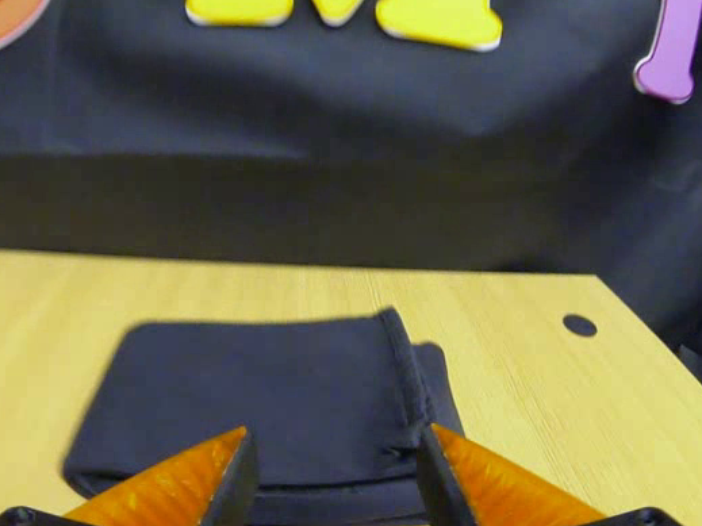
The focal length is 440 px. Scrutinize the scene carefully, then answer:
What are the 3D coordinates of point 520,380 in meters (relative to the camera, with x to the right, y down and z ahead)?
(0.177, 0.140, 0.414)

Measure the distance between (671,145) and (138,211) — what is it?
0.746 metres

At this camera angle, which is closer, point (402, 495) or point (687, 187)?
point (402, 495)

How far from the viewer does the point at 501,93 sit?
0.445 metres

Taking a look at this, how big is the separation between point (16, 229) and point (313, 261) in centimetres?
42.5

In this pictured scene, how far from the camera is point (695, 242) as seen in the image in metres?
0.548

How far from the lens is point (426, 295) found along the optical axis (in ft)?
1.789

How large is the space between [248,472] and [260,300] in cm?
38.6

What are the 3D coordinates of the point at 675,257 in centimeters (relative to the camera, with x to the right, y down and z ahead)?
(53.3, -1.1, 56.7)

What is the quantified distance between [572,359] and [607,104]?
0.371 meters

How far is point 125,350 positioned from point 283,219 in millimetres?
253

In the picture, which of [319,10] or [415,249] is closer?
[319,10]

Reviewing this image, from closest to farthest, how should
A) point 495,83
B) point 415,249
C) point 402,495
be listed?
point 402,495 < point 495,83 < point 415,249

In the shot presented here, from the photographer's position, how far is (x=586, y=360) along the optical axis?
0.449m

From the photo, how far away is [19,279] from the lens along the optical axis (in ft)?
1.477

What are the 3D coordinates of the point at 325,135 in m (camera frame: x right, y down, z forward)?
(-0.028, -0.157, 0.452)

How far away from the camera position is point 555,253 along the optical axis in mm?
605

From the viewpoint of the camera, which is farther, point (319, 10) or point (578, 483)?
point (319, 10)

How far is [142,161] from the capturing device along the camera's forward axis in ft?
1.429

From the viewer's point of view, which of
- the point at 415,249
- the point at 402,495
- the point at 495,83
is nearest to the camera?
the point at 402,495

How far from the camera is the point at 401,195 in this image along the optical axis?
51.4 centimetres

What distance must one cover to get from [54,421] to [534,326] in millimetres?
536

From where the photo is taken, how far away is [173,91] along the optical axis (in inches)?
15.66
